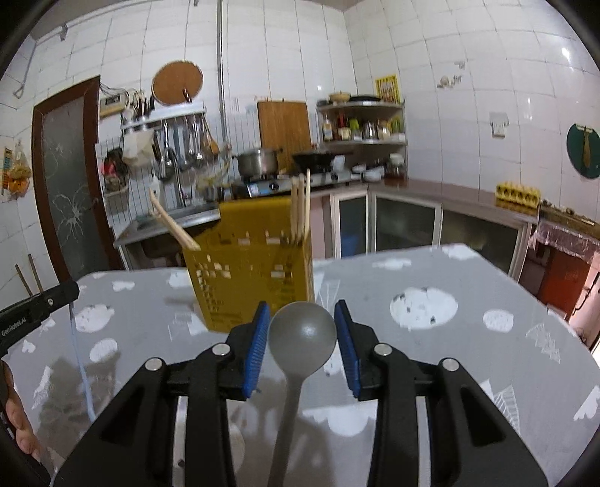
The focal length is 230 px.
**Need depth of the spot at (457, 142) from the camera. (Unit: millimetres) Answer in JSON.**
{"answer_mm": 1280}

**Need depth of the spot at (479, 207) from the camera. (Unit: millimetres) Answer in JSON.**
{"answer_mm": 856}

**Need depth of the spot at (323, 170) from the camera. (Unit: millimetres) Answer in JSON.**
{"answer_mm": 1479}

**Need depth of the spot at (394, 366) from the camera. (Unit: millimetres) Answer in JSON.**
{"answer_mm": 66}

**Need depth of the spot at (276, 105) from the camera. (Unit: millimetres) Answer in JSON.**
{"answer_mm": 1547}

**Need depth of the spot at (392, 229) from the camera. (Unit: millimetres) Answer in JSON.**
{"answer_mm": 1457}

